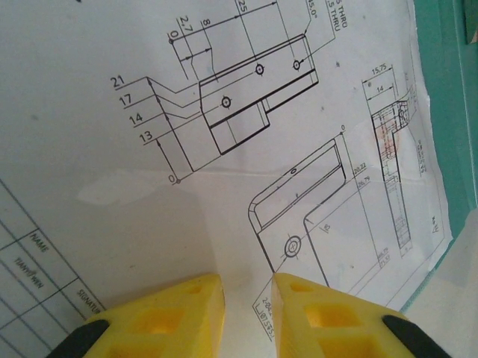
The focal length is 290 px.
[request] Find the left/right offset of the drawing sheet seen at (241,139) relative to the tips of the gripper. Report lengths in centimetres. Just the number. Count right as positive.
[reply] -0.1
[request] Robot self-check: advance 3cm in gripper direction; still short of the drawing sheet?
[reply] No.
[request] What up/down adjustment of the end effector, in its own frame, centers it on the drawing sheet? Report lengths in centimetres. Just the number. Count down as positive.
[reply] -4.3
